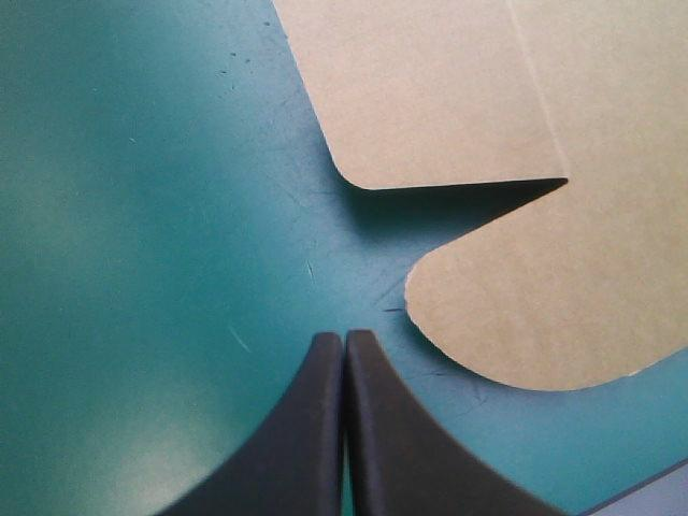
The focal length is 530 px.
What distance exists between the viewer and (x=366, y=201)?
0.31 metres

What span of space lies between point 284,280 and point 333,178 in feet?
0.22

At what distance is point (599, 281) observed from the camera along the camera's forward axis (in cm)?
25.0

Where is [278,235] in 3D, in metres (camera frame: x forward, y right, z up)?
(0.308, -0.035, -0.003)

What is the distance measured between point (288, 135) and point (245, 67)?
5.6cm

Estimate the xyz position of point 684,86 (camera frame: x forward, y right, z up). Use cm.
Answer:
(26.4, 16.9, 7.1)

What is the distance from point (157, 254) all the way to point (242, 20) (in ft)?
0.53

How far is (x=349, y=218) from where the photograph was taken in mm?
307

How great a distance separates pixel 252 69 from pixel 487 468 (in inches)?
12.17

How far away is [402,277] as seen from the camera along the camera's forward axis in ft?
0.97

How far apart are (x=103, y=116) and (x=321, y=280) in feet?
0.57

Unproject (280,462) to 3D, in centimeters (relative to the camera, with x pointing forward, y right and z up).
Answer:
(7.0, -0.8, -3.0)

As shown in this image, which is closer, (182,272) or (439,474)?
(439,474)

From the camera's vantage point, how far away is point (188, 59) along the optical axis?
342 millimetres

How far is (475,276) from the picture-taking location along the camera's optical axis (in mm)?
253

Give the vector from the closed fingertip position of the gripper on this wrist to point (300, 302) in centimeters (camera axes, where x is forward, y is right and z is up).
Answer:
(17.7, -2.4, -0.8)

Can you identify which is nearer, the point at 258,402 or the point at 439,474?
the point at 439,474

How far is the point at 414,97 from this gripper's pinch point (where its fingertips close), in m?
0.17

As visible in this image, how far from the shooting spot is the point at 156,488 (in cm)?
27.7

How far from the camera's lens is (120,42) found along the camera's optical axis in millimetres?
349

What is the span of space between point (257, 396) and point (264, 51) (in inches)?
8.29

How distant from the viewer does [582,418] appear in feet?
0.89

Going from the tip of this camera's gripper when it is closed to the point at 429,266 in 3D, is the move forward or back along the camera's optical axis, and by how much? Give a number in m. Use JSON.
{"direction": "forward", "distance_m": 0.136}

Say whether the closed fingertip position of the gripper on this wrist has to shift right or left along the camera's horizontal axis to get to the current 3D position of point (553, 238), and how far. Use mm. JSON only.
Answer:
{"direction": "right", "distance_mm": 100}

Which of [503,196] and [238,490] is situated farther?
[503,196]
